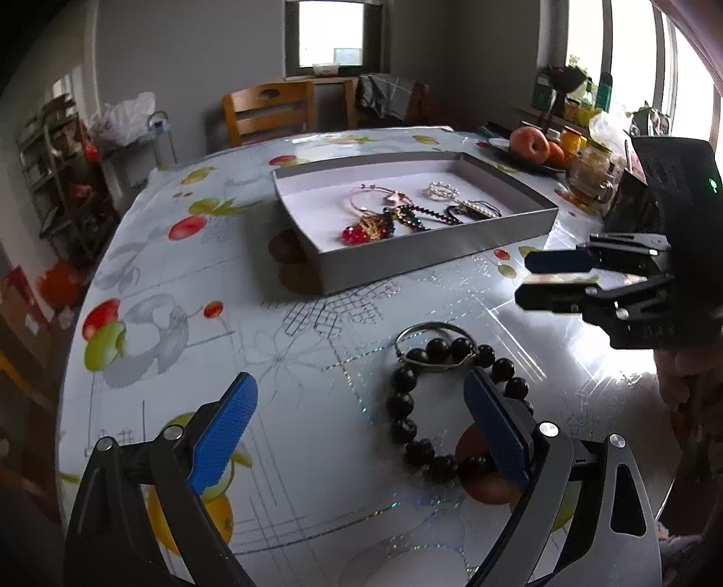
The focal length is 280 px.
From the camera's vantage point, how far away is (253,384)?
10.8 centimetres

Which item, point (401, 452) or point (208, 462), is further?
point (401, 452)

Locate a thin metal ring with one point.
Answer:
[434,343]

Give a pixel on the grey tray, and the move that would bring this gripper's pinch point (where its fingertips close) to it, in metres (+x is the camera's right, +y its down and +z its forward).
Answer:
[434,260], offset (0.059, -0.066, 0.087)

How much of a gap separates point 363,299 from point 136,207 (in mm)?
427

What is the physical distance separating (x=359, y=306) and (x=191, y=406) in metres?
0.128

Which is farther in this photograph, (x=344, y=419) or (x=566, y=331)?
(x=566, y=331)

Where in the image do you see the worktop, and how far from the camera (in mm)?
(190, 316), 180 mm

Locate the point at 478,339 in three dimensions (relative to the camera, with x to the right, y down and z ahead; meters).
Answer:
(0.077, 0.027, 0.171)

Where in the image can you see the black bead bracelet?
(445, 402)

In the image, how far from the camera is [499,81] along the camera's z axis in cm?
86.2

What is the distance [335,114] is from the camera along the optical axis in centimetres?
111.5

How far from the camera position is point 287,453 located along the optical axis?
0.394 ft

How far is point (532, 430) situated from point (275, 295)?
0.180 metres

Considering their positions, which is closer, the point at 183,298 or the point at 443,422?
the point at 443,422

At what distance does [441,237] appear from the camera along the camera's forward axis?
20.1 cm

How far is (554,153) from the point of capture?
44.5 cm

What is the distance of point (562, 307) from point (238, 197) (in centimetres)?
35.9

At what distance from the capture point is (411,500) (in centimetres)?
10.4

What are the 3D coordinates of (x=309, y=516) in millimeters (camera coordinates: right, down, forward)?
(-24, 100, 97)

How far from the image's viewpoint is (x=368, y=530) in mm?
93
